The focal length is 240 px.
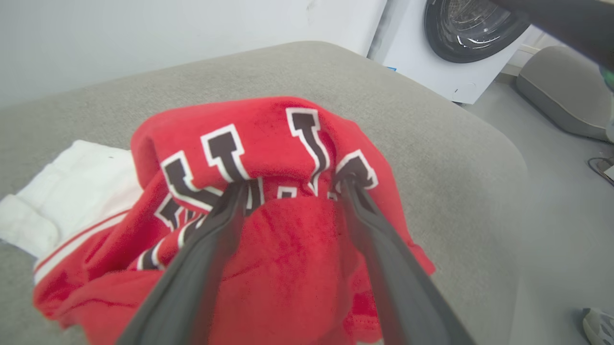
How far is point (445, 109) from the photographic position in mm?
407

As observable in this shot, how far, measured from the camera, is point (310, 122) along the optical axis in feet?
0.357

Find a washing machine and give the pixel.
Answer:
(460,34)

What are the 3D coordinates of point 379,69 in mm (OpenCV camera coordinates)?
(147, -189, 464)

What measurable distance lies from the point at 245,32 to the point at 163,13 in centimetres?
18.6

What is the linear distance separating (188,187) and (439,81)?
3.911ft

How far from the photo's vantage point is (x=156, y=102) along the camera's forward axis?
0.845ft

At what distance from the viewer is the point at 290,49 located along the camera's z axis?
446 mm

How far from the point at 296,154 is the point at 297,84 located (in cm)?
26.4

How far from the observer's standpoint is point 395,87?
418 millimetres

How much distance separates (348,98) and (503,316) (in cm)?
29.2

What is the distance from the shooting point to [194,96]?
278 mm

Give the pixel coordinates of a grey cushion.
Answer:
(561, 91)

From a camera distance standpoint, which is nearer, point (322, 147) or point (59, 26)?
point (322, 147)

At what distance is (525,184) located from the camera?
0.317m

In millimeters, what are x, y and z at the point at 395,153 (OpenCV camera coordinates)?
(109, -13, 282)

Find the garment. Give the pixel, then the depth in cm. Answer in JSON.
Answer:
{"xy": [268, 134], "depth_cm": 10.2}

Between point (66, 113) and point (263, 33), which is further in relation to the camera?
point (263, 33)

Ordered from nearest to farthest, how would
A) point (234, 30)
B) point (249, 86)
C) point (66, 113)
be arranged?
1. point (66, 113)
2. point (249, 86)
3. point (234, 30)

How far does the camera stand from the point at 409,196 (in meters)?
0.242
